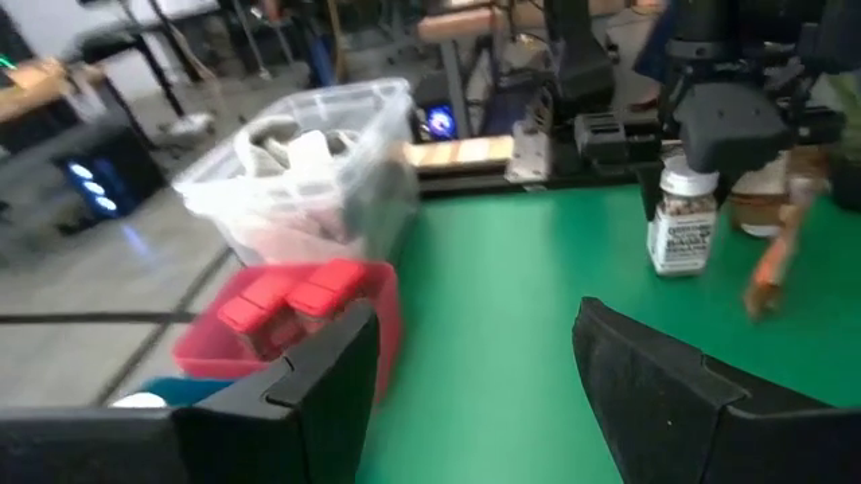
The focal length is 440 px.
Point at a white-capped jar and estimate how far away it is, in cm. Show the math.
Position in the image: (682, 223)
Opposite edges: (655, 211), (715, 224)
Span in pixels = √((715 - 655)² + (224 - 211)²) = 61 px
True span ≈ 4.9 cm
Depth = focal length × true span / span in pixels = 440 × 4.9 / 61 = 35.3 cm
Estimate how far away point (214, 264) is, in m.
2.38
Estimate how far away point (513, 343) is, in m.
0.41
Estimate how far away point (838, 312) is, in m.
0.36
